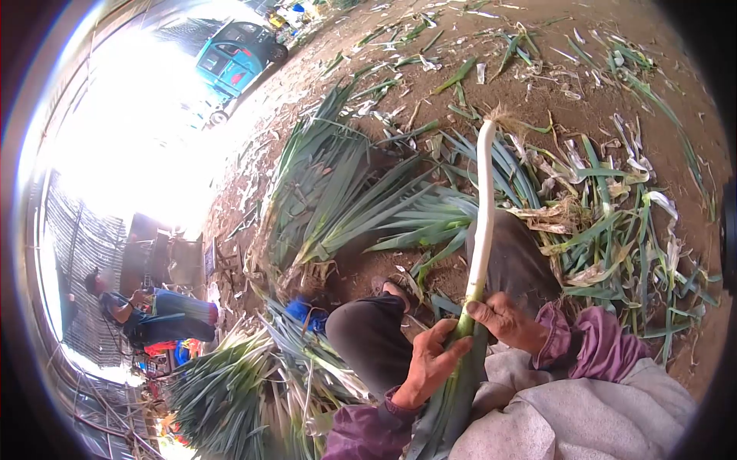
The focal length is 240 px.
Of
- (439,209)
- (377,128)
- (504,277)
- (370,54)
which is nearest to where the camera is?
(504,277)

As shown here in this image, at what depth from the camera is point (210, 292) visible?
1870mm

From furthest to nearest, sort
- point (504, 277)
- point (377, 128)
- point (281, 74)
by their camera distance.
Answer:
point (281, 74) > point (377, 128) > point (504, 277)

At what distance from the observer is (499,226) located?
0.379 meters

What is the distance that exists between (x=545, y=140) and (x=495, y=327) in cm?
86.3

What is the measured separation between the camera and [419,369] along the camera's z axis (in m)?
0.273

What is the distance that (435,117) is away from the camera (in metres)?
1.035

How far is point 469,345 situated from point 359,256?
772 mm

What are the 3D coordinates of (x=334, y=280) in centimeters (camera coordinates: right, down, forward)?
(-20.7, 19.7, 106.1)

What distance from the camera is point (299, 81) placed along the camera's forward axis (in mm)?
2324

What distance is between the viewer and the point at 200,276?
7.622 ft

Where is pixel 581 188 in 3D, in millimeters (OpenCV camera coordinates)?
(733, -180, 611)

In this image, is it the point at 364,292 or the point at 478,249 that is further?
the point at 364,292

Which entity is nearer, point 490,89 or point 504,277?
point 504,277

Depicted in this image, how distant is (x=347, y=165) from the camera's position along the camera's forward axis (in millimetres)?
1023

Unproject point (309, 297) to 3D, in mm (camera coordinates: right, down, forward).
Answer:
(-323, 279, 1039)

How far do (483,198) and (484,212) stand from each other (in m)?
0.020

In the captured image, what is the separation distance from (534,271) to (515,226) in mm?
88

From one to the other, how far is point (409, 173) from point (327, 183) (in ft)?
1.226

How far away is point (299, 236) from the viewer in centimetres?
108.6

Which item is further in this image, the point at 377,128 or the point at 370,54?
the point at 370,54

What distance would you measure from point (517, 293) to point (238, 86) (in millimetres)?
5245

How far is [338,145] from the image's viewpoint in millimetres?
1015
